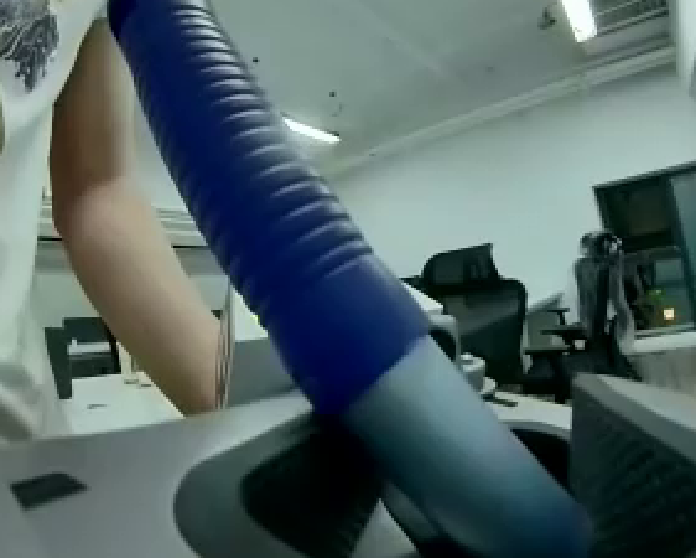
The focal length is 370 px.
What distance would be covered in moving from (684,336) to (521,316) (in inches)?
129.49

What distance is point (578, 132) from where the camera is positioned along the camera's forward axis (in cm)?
339.4

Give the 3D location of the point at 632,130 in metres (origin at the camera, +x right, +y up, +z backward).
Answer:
(2.975, 1.529, -2.979)

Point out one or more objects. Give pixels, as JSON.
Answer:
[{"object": "handle", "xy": [298, 234]}]

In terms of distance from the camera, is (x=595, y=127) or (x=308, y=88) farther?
(x=308, y=88)

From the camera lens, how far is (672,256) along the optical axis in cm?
308.9

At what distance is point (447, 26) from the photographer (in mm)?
3236

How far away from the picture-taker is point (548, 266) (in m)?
3.837

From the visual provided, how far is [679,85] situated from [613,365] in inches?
130.36

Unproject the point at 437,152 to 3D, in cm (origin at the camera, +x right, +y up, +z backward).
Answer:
(111.4, 164.2, -462.1)

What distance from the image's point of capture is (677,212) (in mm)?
2954

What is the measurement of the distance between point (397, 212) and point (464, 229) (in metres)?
1.049

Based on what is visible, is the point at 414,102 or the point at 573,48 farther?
the point at 414,102

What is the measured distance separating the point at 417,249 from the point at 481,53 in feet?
8.692

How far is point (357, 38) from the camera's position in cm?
345.5

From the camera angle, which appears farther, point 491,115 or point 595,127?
point 491,115

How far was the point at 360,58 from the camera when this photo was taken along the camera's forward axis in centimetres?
378.1

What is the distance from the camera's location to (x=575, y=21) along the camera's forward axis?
209.2 centimetres
